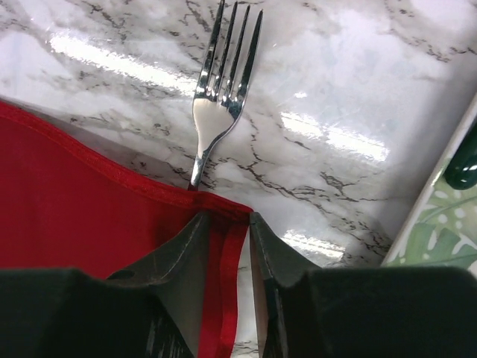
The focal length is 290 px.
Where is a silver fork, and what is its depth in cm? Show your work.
Location: (216, 111)
Edges: (195, 91), (244, 104)
Size in pixels = sqrt((244 - 195)^2 + (104 - 91)^2) = 51 px
Real size ≈ 2.4 cm
Depth = focal length * real size / size in pixels = 290 * 2.4 / 51 = 13.6 cm
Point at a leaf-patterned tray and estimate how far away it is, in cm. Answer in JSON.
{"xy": [437, 235], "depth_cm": 14.8}
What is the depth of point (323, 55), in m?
0.131
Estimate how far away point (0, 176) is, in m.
0.150
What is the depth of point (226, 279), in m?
0.159
